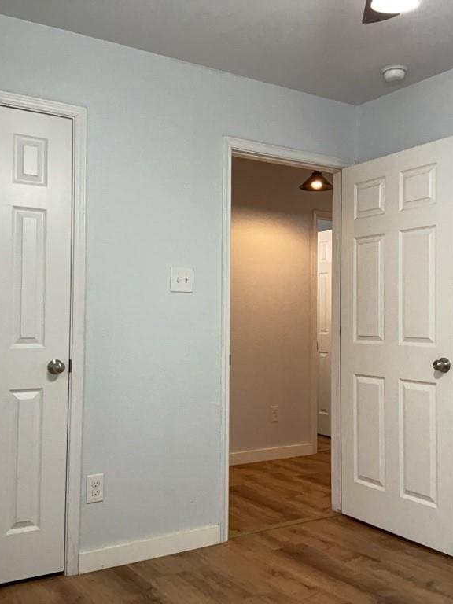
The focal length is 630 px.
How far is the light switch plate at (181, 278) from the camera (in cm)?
316.2
